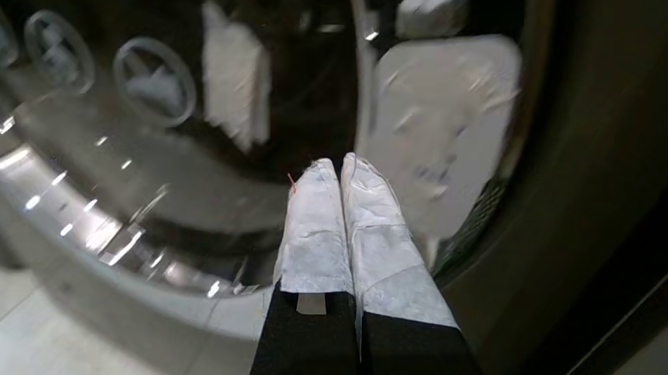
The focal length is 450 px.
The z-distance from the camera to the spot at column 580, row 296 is 11.4in.
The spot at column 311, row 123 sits 9.8in from the camera.
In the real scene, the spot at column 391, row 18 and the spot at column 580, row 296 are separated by 8.3in, point to point.
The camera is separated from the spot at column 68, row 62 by 11.3in.
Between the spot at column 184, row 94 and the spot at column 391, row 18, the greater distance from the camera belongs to the spot at column 184, row 94.
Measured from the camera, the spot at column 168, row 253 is 16.9in away.
